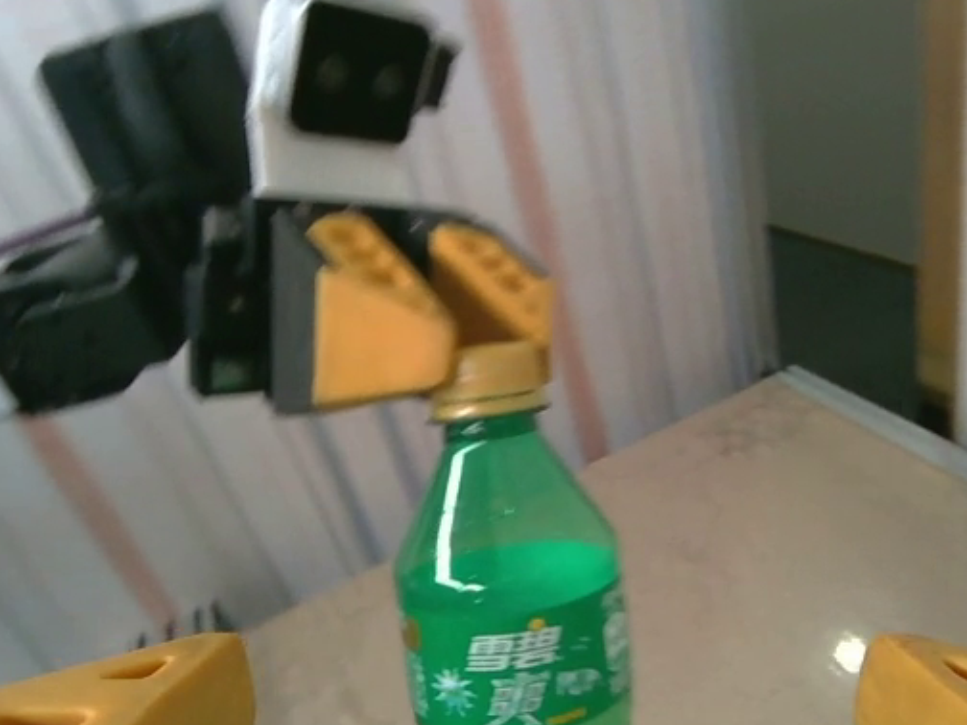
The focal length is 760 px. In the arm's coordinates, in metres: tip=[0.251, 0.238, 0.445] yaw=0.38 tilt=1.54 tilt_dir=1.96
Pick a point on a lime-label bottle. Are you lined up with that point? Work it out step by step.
Lime-label bottle: pixel (507, 568)
Spot straight below the gripper: below the image
Error right in the image ≈ -0.022 m
Error up in the image ≈ 0.075 m
Image right, in the arm's axes = (cos(yaw), sin(yaw)) = (cos(0.38), sin(0.38)) = (0.929, 0.371)
Image up, in the arm's axes = (-sin(yaw), cos(yaw)) = (-0.371, 0.929)
Move = error right × image right + error up × image up = -0.022 × (0.929, 0.371) + 0.075 × (-0.371, 0.929) = (-0.048, 0.062) m
New position = tip + move = (0.251, 0.238) + (-0.048, 0.062) = (0.203, 0.300) m
Distance to move = √((-0.048)² + 0.062²) = 0.078 m
Lined up (within 0.02 m)? 0.078 ≥ 0.02, so no
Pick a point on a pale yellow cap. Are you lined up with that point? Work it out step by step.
Pale yellow cap: pixel (499, 376)
Spot straight below the gripper: below the image
Error right in the image ≈ -0.016 m
Error up in the image ≈ 0.105 m
Image right, in the arm's axes = (cos(yaw), sin(yaw)) = (cos(0.38), sin(0.38)) = (0.929, 0.371)
Image up, in the arm's axes = (-sin(yaw), cos(yaw)) = (-0.371, 0.929)
Move = error right × image right + error up × image up = -0.016 × (0.929, 0.371) + 0.105 × (-0.371, 0.929) = (-0.054, 0.092) m
New position = tip + move = (0.251, 0.238) + (-0.054, 0.092) = (0.197, 0.330) m
Distance to move = √((-0.054)² + 0.092²) = 0.107 m
Lined up (within 0.02 m)? 0.107 ≥ 0.02, so no
